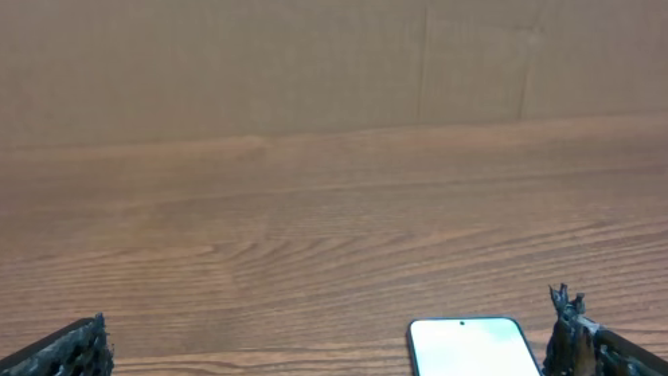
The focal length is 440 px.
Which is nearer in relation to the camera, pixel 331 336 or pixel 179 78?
pixel 331 336

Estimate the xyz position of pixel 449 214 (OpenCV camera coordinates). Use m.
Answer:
(0.112, 0.025, 0.429)

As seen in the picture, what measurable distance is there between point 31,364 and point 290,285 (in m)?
0.288

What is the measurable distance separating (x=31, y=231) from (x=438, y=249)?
0.397m

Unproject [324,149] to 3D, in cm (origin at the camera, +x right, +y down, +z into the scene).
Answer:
(-1.3, -4.9, 56.2)

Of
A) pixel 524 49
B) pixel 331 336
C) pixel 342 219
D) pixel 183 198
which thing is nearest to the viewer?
pixel 331 336

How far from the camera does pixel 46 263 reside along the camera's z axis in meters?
0.380

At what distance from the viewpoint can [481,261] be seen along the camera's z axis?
0.369 meters

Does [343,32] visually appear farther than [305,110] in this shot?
No

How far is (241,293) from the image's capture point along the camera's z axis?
34.2cm

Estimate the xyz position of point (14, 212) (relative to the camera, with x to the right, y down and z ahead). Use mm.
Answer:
(-346, 27, 456)

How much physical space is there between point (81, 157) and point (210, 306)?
363 mm

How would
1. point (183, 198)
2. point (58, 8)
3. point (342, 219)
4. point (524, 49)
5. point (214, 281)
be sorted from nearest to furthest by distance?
point (214, 281) < point (342, 219) < point (183, 198) < point (58, 8) < point (524, 49)

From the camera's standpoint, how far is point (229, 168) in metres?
0.526

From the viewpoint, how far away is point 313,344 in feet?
0.978

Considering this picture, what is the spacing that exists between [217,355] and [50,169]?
1.320 ft

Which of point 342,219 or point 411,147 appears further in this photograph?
point 411,147

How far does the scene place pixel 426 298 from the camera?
333 mm

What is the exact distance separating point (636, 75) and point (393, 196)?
427mm

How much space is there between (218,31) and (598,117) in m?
0.536

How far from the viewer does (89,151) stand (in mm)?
587

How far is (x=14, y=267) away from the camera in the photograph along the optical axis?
1.233ft

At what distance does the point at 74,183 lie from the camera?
0.508 meters
